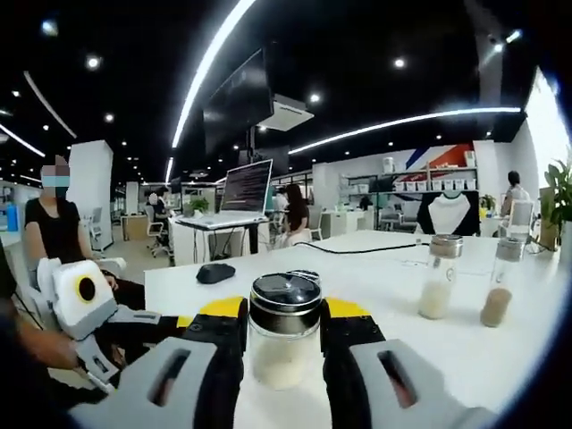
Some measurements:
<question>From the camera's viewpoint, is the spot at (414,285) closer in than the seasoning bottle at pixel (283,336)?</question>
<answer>no</answer>
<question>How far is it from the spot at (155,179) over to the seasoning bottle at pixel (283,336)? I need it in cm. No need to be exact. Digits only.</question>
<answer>762</answer>
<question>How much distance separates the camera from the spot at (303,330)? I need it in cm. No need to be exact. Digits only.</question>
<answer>9</answer>
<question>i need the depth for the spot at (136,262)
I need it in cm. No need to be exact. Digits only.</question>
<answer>241</answer>
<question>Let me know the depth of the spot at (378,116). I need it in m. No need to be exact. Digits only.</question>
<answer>3.46</answer>
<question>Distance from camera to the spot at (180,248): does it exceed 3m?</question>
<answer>no</answer>
